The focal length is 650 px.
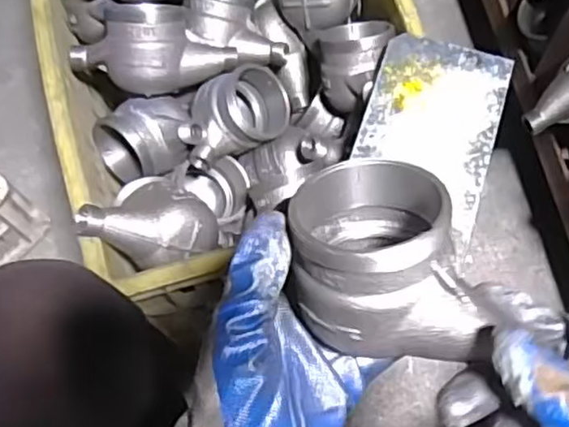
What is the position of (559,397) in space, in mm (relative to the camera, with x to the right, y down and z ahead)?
(111, 74, 251)

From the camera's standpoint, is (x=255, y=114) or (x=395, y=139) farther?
(x=255, y=114)

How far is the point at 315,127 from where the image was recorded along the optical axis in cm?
73.2

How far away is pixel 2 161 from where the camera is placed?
37.96 inches

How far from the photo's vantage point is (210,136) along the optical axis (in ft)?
2.185

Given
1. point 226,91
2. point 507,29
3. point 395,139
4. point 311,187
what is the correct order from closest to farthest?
point 311,187 → point 395,139 → point 226,91 → point 507,29

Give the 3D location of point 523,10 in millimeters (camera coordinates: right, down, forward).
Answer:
(302, -254, 801)

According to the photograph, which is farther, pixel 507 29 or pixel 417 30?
pixel 507 29

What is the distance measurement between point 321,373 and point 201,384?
6.5 cm

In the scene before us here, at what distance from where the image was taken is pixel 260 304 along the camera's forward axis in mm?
310

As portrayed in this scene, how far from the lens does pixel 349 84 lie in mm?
658

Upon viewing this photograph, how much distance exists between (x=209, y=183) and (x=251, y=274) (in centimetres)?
44.8

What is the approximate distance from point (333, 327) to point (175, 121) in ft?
1.333

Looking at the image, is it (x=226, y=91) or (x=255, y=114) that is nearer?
(x=226, y=91)

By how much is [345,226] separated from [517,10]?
57.9 cm

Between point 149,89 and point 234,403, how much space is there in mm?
426

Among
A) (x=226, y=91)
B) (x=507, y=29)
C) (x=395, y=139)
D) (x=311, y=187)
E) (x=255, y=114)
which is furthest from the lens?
(x=507, y=29)

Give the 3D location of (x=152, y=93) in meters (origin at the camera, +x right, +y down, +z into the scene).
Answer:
(-0.130, -0.118, 0.658)

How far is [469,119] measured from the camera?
0.590 m

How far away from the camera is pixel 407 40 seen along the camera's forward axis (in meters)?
0.621

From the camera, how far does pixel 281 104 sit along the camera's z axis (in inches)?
27.41

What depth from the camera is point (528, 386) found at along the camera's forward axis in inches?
10.00

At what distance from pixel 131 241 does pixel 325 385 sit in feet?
0.930
